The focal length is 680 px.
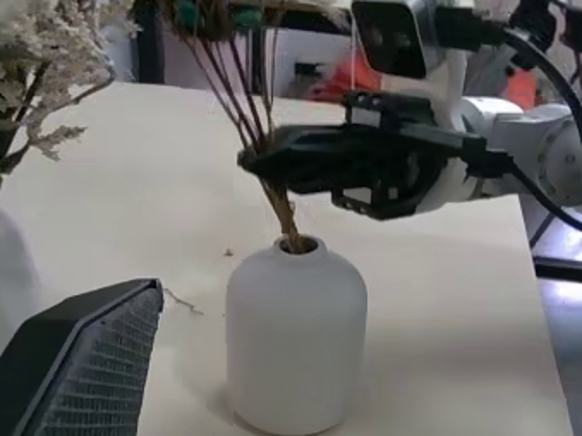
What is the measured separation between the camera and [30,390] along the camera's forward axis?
0.068 meters

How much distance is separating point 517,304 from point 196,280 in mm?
226

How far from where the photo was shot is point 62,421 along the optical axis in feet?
0.223

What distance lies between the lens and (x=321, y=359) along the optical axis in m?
0.323

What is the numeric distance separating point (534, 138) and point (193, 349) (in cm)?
23.1

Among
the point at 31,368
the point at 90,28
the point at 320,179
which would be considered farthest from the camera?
the point at 320,179

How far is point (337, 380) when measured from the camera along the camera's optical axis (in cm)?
32.9

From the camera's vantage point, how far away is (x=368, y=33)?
13.16 inches

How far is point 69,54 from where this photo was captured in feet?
0.577

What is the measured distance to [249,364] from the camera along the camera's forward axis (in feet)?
1.094

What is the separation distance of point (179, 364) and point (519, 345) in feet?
0.700

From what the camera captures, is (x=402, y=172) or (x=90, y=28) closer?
(x=90, y=28)

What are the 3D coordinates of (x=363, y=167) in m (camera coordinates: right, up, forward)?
(0.034, 0.023, 0.319)

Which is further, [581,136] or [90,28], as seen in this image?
[581,136]

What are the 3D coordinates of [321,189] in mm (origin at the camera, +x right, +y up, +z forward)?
(15, 13, 321)

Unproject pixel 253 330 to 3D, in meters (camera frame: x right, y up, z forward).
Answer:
(-0.018, -0.055, 0.328)

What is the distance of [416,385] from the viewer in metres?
0.384

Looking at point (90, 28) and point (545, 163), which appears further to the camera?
point (545, 163)

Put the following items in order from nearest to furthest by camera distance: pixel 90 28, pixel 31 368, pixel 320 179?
pixel 31 368 < pixel 90 28 < pixel 320 179

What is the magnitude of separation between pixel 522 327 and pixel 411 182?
0.174 m

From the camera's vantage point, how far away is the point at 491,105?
0.379m

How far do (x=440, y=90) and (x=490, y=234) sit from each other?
0.257m

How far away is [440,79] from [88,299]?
0.920 ft
